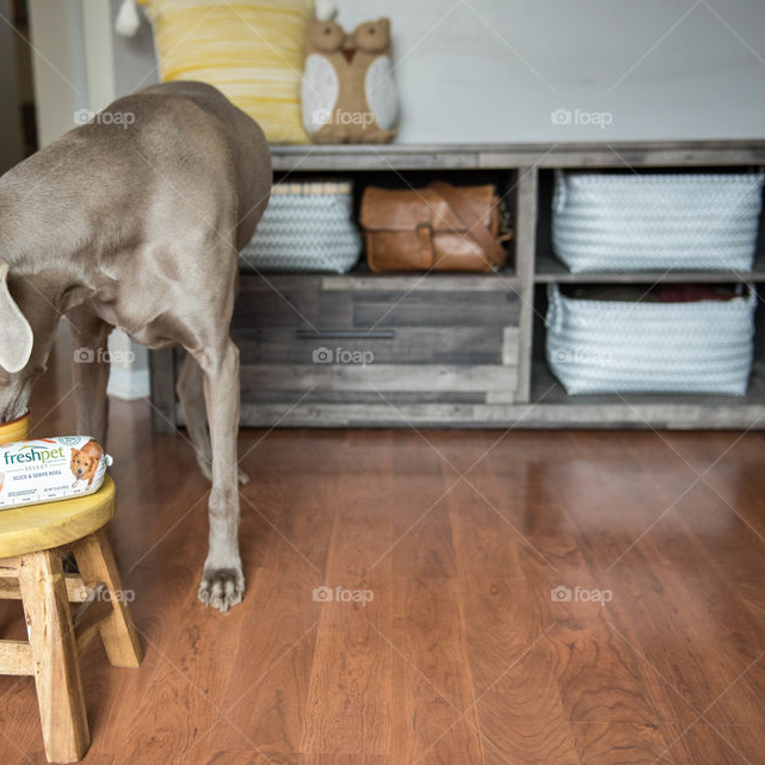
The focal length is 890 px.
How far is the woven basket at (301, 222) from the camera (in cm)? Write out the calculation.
Opposite edges: (242, 252), (361, 252)
Actual size ≈ 36.9 cm
Size in the image = 361 - 242 = 119 px
Distance = focal length * actual size / size in the image = 890 * 36.9 / 119 = 276.0 cm
